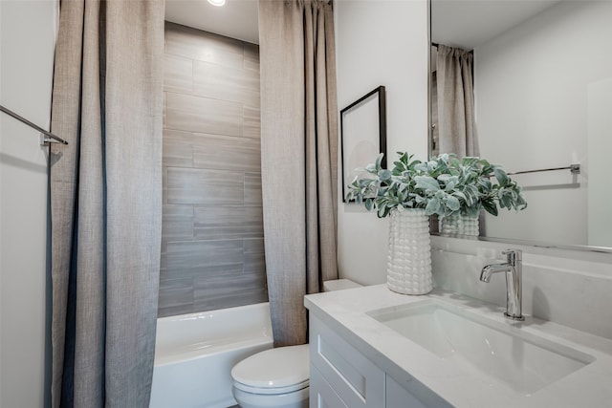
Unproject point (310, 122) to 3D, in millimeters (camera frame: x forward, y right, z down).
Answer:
(1716, 28, -522)

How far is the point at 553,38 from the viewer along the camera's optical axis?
0.77 m

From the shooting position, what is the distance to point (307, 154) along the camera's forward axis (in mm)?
1717

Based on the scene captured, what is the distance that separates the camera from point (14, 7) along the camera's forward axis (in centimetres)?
95

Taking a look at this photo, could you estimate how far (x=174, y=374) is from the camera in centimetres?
142

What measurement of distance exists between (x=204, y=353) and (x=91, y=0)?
6.14ft

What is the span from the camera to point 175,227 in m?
2.00

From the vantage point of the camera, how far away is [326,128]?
5.74 ft

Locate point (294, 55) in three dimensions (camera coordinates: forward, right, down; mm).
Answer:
(1686, -75, -936)

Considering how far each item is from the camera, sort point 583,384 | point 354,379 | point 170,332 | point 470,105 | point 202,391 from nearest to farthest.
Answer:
1. point 583,384
2. point 354,379
3. point 470,105
4. point 202,391
5. point 170,332

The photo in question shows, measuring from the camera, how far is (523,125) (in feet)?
2.76

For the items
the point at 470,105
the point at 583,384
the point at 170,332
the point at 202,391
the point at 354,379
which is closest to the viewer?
the point at 583,384

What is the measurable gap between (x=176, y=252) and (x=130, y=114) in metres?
1.07

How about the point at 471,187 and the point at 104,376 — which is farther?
the point at 104,376

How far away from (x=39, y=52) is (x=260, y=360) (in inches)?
66.6

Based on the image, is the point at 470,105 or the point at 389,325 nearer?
the point at 389,325

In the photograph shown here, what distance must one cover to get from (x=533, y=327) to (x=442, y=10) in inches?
45.7

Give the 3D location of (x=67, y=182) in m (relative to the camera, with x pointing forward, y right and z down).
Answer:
(1.21, -1.08, -0.10)

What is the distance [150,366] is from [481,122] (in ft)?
5.93

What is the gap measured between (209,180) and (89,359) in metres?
1.28

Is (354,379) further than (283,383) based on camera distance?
No

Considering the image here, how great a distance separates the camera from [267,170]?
1591mm

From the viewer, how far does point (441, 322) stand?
33.9 inches
